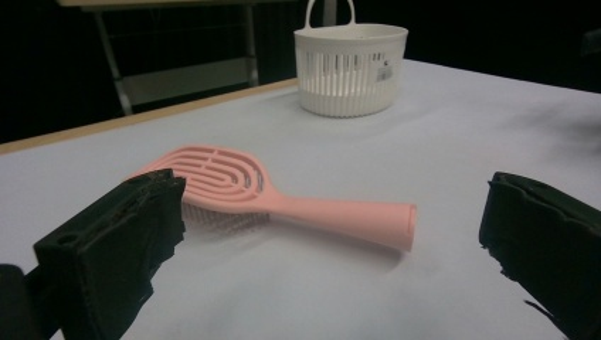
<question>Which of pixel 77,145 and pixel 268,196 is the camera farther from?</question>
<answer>Pixel 77,145 is further.</answer>
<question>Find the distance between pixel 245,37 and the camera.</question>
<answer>Roughly 1.9 metres.</answer>
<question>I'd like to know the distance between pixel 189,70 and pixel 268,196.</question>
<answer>1.8 metres or so.</answer>
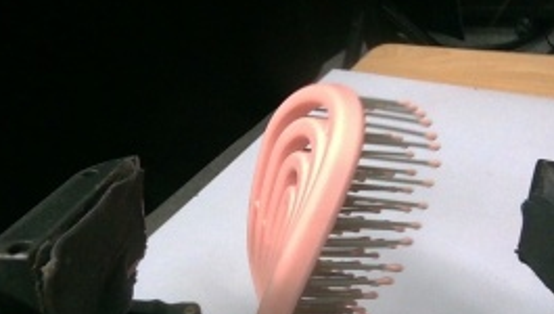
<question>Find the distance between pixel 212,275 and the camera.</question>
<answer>Roughly 0.4 metres.</answer>
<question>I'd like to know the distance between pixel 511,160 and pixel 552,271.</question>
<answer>0.3 metres or so.</answer>
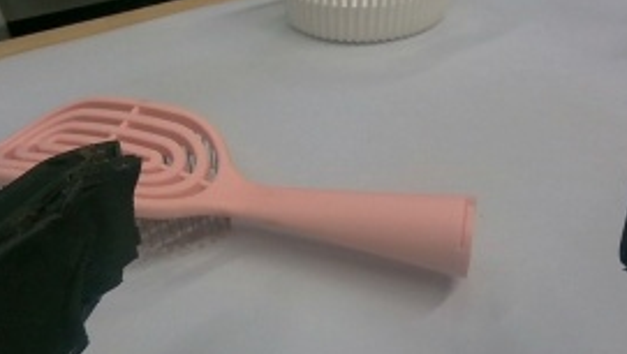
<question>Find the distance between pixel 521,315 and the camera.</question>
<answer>Roughly 0.2 metres.</answer>
